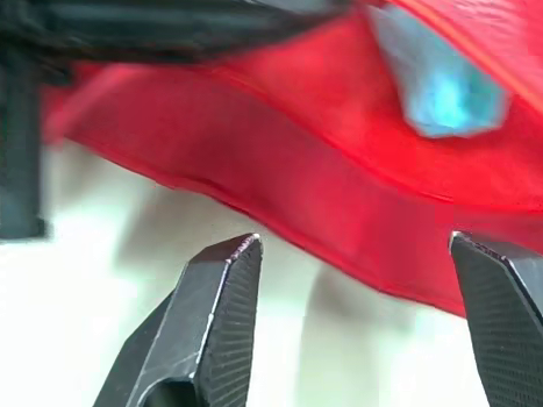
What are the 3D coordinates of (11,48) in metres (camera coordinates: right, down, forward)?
(-0.059, -0.035, 0.109)

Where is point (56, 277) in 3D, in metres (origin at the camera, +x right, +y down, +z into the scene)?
(-0.062, 0.021, 0.134)

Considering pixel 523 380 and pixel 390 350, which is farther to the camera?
pixel 390 350

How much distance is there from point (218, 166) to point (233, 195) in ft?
0.035

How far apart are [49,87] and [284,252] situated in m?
0.076

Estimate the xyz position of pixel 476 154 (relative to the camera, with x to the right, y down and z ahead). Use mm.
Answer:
(63, -15, 137)

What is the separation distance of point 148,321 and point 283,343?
0.194ft

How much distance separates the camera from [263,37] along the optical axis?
0.107 meters

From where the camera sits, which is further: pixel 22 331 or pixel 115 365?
pixel 22 331

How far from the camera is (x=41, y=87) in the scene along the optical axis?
0.115 meters

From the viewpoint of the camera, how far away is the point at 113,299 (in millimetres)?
129

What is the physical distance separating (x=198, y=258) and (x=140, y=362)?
2.3cm

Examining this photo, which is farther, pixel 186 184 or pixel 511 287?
pixel 186 184

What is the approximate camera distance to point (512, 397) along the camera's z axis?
68 millimetres

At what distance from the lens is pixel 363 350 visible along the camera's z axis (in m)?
0.117

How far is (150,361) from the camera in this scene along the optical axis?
0.201 ft

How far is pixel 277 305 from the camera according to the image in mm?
125

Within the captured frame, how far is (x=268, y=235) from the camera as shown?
0.139 metres

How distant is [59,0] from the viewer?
0.103 meters

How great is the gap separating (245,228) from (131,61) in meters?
0.054

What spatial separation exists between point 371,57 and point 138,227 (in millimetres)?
89
